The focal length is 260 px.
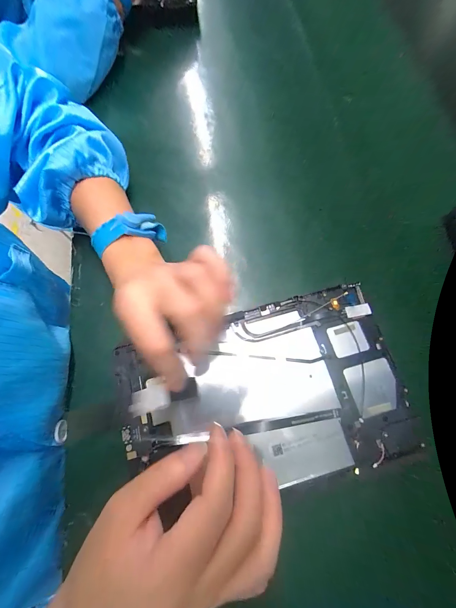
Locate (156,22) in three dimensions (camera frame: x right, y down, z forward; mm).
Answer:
(-116, -460, 422)

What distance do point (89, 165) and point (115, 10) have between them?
27.6 centimetres

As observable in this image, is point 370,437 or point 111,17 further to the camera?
point 111,17

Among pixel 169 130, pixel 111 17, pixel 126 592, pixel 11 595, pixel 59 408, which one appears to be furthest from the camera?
pixel 169 130

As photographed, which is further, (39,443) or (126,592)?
(39,443)

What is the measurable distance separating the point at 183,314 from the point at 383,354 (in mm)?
188

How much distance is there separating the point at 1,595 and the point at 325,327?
29.6cm

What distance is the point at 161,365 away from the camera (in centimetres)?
15.9

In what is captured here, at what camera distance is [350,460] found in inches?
8.13

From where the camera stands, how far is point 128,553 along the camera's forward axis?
13.4 centimetres

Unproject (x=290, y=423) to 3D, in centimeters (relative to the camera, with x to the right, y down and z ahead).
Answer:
(5.0, 9.6, 20.9)

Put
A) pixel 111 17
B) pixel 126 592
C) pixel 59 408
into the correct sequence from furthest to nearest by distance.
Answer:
pixel 111 17
pixel 59 408
pixel 126 592

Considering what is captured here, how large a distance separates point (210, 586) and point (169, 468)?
0.06m

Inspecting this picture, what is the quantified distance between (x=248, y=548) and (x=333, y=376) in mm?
137

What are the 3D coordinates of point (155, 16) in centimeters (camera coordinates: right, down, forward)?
(-11.9, -46.9, 42.2)

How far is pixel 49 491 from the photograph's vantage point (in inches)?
8.32

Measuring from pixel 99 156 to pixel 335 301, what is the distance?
27.0 cm

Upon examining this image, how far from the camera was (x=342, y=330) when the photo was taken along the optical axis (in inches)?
9.53

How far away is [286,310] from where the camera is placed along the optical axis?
0.810 ft

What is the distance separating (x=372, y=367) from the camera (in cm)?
23.1

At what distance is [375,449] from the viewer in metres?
0.21

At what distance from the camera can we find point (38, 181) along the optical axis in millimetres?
233

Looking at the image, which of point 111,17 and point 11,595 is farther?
point 111,17
